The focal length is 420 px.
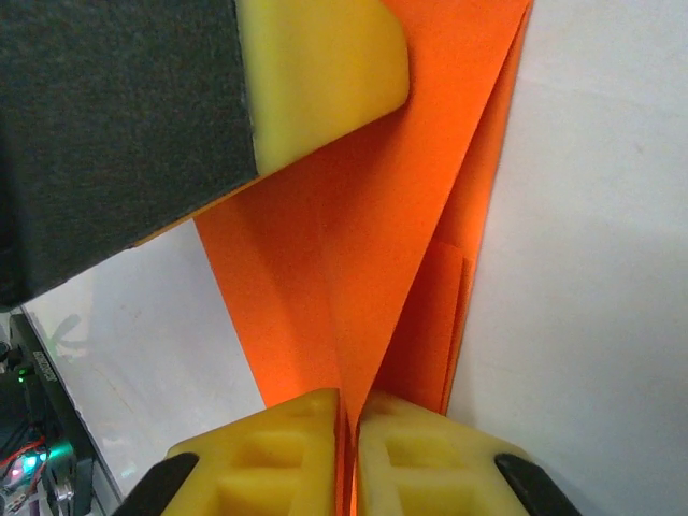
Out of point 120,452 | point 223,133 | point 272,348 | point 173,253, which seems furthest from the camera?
point 120,452

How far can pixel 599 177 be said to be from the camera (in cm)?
6.2

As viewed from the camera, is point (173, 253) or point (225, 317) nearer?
point (225, 317)

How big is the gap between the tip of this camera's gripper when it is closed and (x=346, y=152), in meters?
0.06

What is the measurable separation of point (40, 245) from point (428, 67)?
2.70 inches

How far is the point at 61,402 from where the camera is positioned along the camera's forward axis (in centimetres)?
28.9

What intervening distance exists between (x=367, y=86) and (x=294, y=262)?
0.172ft

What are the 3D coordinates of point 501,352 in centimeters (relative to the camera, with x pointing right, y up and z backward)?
(2.8, -1.7, -7.4)

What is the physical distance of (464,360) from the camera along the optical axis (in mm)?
79

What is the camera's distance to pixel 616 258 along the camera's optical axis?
0.06 meters

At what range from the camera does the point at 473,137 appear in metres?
0.07

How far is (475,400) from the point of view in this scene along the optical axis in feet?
0.26

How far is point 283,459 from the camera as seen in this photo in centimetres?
7.2

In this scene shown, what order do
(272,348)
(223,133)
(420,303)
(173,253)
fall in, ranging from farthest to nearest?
(173,253), (272,348), (420,303), (223,133)

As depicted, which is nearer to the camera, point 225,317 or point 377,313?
point 377,313

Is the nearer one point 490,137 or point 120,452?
point 490,137

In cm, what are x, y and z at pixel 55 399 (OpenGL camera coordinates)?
(-20.0, -9.9, -29.2)

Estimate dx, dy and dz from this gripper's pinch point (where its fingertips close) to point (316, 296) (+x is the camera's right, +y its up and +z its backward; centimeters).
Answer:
(-0.8, 2.4, -1.1)

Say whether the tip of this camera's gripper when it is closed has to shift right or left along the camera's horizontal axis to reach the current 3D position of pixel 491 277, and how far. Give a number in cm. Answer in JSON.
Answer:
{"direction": "right", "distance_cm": 2.5}

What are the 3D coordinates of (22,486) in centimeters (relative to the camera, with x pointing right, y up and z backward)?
(-23.0, -16.4, -30.2)

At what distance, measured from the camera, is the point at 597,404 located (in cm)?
6.4

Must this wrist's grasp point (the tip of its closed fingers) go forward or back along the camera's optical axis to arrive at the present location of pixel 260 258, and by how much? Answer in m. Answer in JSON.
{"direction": "forward", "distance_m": 0.024}

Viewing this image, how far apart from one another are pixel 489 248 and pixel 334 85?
0.124ft

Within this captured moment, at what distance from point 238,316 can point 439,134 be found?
0.258 feet

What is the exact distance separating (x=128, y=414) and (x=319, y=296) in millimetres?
161

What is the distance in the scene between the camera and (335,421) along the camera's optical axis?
77 mm
